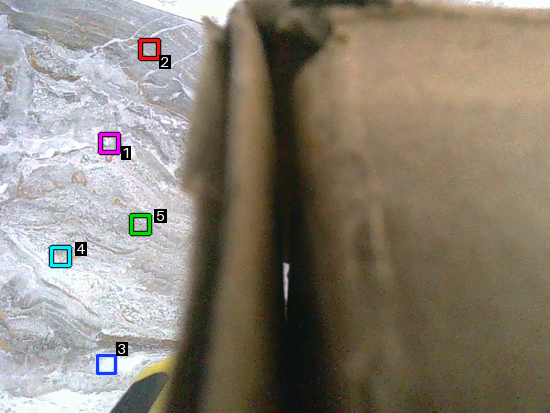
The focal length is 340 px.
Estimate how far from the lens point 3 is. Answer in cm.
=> By my estimate, point 3 is 30.5 centimeters from the camera.
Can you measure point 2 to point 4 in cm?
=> The 3D distance between point 2 and point 4 comes to 24.5 centimeters.
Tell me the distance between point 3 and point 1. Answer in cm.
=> The distance from point 3 to point 1 is 21.2 centimeters.
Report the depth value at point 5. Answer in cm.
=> In camera coordinates, point 5 has a depth of 34.4 centimeters.
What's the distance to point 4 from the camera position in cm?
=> Point 4 sits 31.0 centimeters from the camera.
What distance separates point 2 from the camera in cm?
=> Along the camera's viewing axis, point 2 is 39.1 centimeters out.
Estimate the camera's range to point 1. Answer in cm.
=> The range from the camera to point 1 is 35.0 centimeters.
